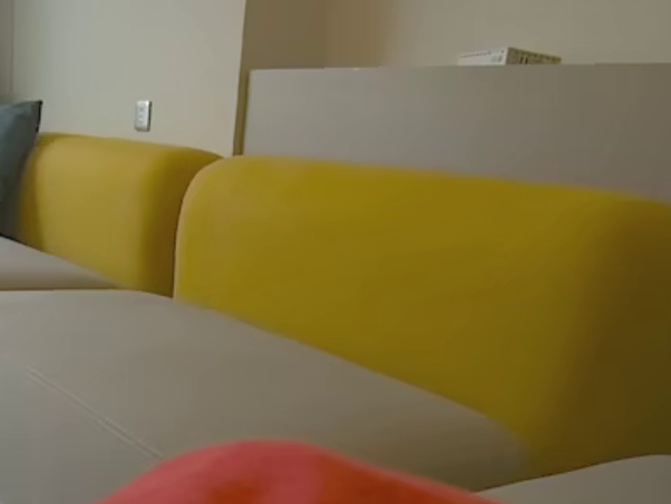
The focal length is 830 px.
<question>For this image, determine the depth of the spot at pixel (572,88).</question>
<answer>1.40m</answer>
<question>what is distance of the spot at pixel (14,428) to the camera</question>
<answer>1.11m</answer>
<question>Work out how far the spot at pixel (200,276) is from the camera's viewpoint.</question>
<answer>1.74m</answer>
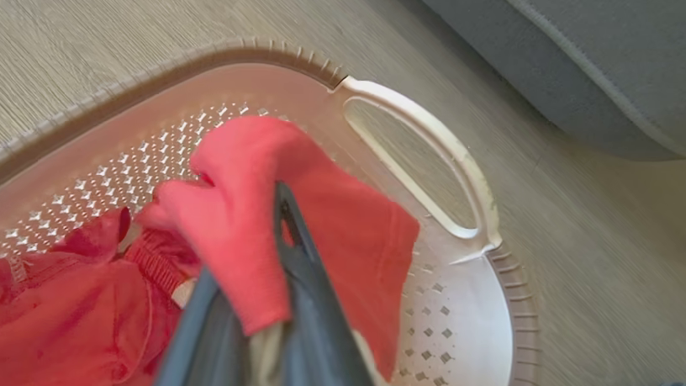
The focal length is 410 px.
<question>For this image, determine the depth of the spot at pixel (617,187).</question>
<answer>0.52m</answer>
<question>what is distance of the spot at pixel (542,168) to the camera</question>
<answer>0.48m</answer>
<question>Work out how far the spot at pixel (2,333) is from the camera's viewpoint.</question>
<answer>0.16m</answer>
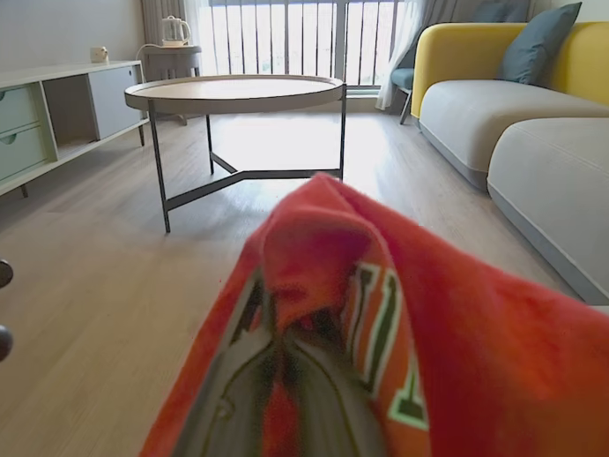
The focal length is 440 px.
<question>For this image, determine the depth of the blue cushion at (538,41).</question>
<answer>2.15m</answer>
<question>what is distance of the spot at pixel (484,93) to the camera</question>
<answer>1.96m</answer>
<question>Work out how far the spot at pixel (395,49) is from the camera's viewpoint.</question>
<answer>3.42m</answer>
